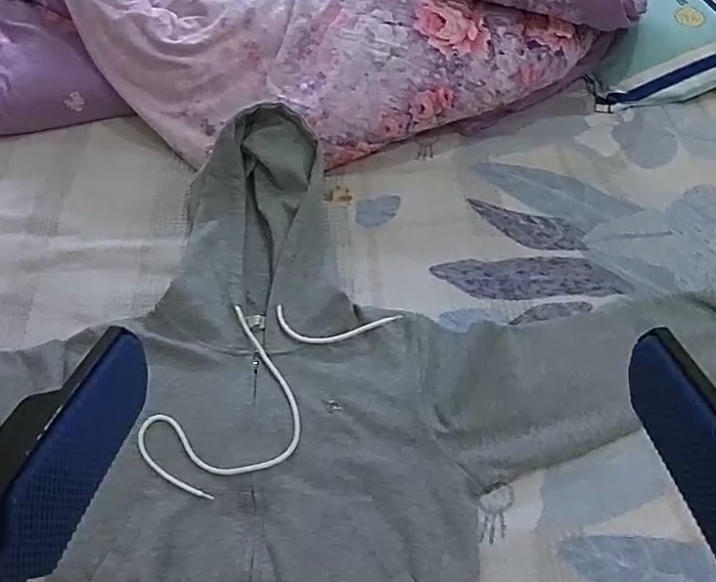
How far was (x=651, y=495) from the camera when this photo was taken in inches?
22.71

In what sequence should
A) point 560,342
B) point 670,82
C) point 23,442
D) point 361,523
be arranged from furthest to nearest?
point 670,82
point 560,342
point 361,523
point 23,442

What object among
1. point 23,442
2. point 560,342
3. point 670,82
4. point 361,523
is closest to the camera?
point 23,442

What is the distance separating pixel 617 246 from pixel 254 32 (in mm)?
637

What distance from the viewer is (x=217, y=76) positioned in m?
0.876

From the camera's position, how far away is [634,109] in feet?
3.021

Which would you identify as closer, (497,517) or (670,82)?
(497,517)

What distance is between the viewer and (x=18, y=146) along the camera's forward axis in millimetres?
917

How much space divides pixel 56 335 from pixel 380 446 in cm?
42.5

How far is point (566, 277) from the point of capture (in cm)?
75.1

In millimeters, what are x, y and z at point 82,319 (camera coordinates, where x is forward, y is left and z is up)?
(723, 352, -49)

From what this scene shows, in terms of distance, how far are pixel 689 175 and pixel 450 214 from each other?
394 mm

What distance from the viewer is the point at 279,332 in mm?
709

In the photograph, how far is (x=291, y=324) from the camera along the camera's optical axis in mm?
714

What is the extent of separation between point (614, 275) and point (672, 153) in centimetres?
28.2

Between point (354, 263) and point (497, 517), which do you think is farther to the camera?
point (354, 263)

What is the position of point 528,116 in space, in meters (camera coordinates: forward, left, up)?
(0.930, -0.280, 0.279)

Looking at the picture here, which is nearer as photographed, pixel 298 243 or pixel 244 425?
pixel 244 425

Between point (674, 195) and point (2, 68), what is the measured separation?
117.7cm

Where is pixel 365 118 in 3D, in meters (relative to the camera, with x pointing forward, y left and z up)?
(0.822, -0.010, 0.240)

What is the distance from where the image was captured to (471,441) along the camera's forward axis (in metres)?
0.628

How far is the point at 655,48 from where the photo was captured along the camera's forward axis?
915 millimetres

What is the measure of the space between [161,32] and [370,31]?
13.56 inches
